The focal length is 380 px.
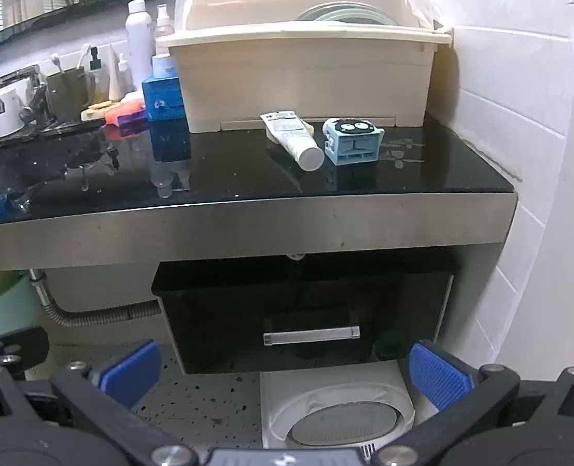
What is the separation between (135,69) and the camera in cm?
80.0

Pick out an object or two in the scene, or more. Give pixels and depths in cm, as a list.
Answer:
- white round-lidded appliance (341, 415): 81.1 cm
- white tube (293, 131): 53.3 cm
- silver handle (311, 335): 60.1 cm
- cream dish rack (305, 78): 59.8 cm
- black counter (237, 187): 46.1 cm

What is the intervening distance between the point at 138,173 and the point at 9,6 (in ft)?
2.706

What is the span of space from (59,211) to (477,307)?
62.5 centimetres

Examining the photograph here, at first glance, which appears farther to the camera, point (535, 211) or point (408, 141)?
point (408, 141)

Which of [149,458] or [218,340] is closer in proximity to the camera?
[149,458]

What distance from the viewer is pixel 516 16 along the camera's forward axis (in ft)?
1.212

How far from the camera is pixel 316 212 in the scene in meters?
0.447

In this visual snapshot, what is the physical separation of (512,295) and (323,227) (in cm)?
27.6

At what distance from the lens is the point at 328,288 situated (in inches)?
22.93

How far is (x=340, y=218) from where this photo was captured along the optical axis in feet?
1.485

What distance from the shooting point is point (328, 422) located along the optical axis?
820 mm

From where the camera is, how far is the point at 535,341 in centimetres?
40.1

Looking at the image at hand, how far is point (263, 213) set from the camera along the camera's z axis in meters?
0.446

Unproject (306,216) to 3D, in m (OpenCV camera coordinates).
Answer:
(0.022, -0.019, 0.450)

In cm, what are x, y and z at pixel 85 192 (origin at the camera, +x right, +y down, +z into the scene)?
(-27.6, -5.9, 48.4)

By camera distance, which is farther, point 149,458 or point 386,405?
point 386,405

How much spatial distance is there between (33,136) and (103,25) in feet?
1.085
